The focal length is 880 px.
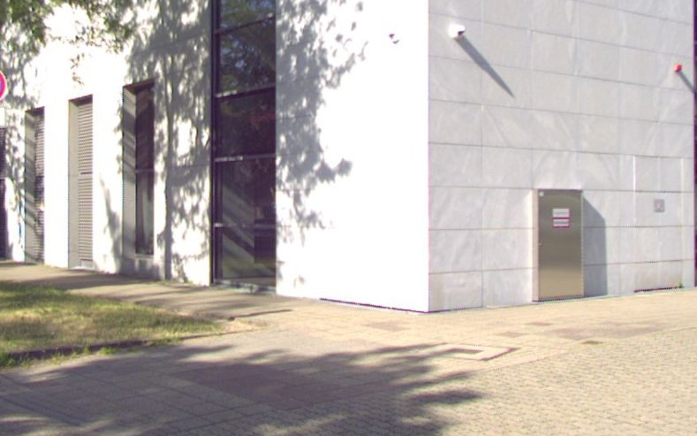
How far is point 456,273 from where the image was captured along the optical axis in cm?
1286

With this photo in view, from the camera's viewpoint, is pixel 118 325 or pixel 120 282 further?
pixel 120 282

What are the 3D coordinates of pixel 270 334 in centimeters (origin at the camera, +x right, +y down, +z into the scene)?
(-95, 135, 1054)

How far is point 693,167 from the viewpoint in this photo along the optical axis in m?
17.1

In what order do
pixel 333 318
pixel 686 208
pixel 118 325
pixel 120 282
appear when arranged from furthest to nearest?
pixel 120 282 → pixel 686 208 → pixel 333 318 → pixel 118 325

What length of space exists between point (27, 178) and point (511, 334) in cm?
1731

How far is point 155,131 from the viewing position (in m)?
18.2

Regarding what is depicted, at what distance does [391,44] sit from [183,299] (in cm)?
537

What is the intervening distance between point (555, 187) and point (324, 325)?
493 cm

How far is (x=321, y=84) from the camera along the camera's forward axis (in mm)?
14222

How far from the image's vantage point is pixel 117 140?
19494mm

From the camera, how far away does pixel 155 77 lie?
18217 mm

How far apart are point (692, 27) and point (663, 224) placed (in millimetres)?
3575

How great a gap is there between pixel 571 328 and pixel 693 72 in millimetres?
7958

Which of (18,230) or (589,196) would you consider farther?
(18,230)

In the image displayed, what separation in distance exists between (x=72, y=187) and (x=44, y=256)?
2.79 meters

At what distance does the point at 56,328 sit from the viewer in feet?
35.0

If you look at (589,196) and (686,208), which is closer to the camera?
(589,196)

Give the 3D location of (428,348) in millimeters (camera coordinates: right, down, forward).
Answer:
(813, 1348, 9788)

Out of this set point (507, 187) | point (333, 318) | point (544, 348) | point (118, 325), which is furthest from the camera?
point (507, 187)

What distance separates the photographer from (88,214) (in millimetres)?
21244

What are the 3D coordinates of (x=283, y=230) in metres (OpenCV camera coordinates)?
(-1.13, 0.20, 15.01)

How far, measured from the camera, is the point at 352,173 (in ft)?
44.9
